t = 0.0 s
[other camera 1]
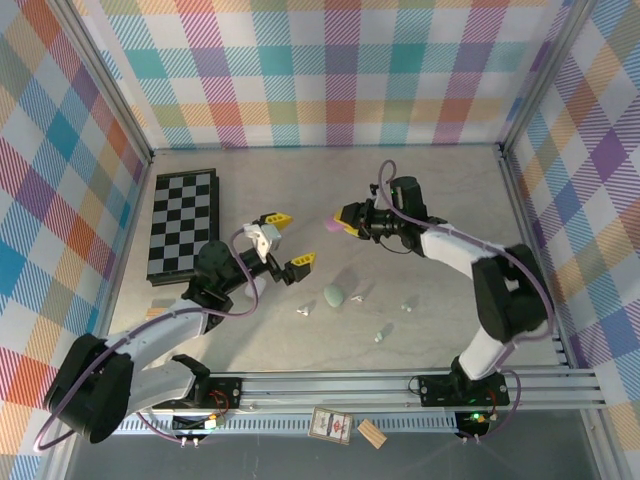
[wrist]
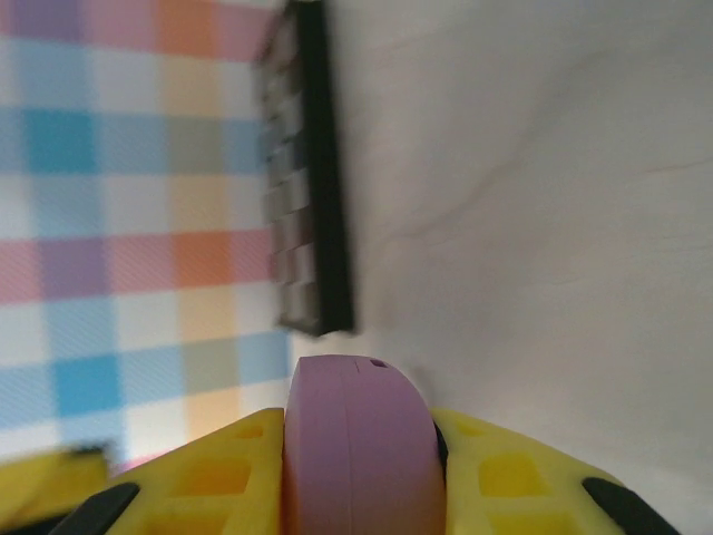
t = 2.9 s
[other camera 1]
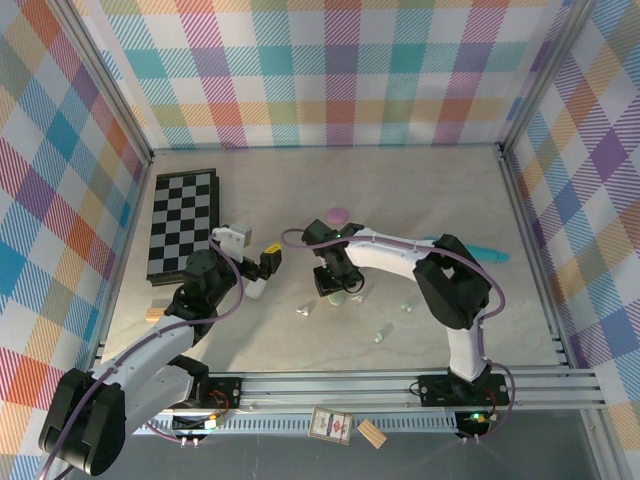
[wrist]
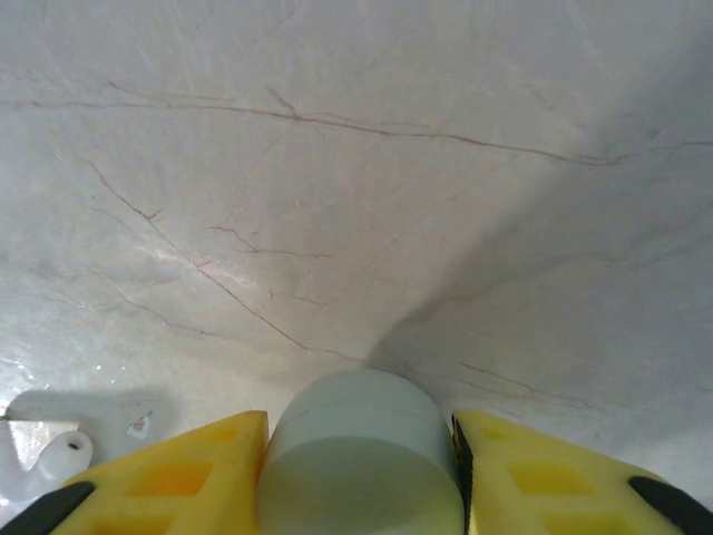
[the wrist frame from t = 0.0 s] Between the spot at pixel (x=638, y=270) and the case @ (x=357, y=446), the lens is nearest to the case @ (x=357, y=446).
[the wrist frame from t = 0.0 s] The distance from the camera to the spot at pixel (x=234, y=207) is 70 cm.
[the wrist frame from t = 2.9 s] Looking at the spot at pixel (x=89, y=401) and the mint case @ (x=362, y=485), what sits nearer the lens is the mint case @ (x=362, y=485).
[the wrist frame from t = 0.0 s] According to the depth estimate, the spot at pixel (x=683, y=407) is 17 cm from the camera.
